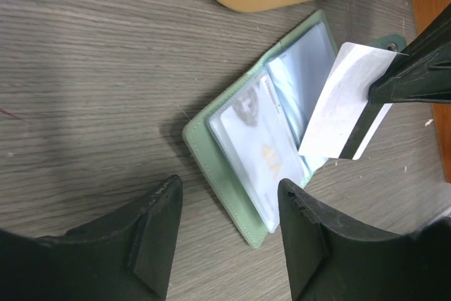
Distance from the jaw tips to the pale green folding card holder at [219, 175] along the approach axis? Measure in meters. It's 0.008 metres.
what's the side-to-side gap from the fingers to the pale green folding card holder
Measure in meters. It comes to 0.005 metres left.
